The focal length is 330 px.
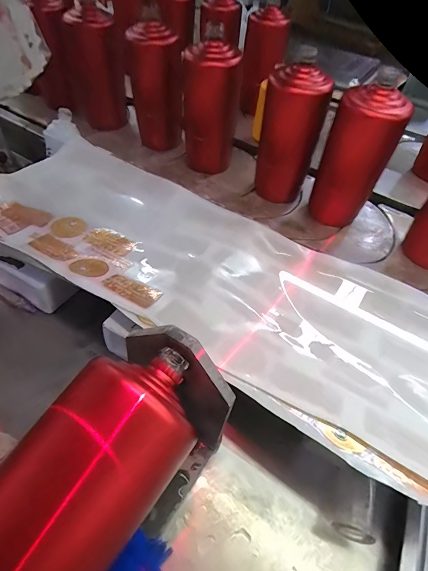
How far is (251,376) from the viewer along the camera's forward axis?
28.6 cm

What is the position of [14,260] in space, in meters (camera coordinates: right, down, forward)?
(-0.216, -0.027, 0.361)

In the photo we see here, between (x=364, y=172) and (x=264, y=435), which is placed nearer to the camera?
(x=264, y=435)

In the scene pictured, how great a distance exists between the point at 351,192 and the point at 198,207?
213 mm

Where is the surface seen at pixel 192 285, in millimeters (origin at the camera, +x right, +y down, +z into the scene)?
(-23, 0, 351)

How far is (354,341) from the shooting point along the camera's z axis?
340 mm

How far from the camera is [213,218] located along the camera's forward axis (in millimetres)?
435

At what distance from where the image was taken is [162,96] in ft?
1.673

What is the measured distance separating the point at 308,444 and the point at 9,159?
59.0 centimetres

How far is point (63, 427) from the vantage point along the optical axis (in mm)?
178

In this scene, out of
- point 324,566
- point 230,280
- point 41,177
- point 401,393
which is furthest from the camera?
point 41,177

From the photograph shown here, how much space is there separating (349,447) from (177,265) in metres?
0.233

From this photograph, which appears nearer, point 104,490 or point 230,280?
point 104,490

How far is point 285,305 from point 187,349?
16.4 cm

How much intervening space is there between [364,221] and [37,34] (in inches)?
20.80

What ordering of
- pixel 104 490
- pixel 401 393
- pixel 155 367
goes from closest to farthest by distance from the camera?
pixel 104 490 → pixel 155 367 → pixel 401 393

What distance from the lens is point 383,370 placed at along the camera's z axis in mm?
322

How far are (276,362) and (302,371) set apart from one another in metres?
0.025

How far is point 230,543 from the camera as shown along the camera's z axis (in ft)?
0.853

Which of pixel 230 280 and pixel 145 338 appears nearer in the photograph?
pixel 145 338

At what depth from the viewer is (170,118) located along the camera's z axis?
1.799 ft

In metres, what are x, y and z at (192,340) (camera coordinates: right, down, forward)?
(-0.015, 0.038, 0.229)

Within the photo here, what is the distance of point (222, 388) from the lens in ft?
0.783
